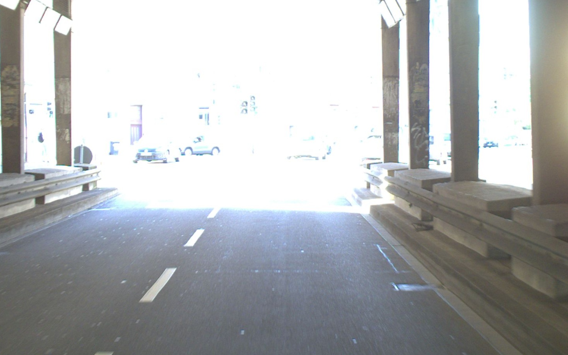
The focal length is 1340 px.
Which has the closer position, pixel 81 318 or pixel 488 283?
pixel 81 318

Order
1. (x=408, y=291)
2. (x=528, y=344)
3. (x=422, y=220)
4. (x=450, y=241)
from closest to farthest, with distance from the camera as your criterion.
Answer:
(x=528, y=344) → (x=408, y=291) → (x=450, y=241) → (x=422, y=220)

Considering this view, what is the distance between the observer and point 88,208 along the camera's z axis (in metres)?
27.8

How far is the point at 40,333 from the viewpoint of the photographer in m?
10.7

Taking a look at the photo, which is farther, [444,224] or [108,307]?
[444,224]

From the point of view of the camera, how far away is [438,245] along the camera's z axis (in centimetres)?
1665

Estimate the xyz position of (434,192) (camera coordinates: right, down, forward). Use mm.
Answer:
(2223, 230, 19863)

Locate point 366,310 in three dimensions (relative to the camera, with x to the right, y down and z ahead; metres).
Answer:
(0.73, 1.18, 11.99)

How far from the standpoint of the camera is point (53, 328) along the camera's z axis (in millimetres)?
11234

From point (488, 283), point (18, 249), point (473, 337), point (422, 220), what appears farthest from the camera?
point (422, 220)

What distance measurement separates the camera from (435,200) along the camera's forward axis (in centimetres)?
1964

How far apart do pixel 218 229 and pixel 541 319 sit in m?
12.2

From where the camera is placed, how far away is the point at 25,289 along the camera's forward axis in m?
14.2

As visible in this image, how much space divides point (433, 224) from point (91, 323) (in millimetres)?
9746

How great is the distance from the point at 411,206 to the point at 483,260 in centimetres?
944

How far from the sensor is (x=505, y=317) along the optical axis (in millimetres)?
10706

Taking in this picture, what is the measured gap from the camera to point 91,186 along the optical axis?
30973 mm

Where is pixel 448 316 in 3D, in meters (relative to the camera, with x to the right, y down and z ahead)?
(1.44, 1.21, 11.76)

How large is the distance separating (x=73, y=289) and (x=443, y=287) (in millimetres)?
3836

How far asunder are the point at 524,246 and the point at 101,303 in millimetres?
3961

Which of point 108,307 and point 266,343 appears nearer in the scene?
point 266,343

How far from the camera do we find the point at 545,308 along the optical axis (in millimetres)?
10511

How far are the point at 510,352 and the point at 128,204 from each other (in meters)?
21.2
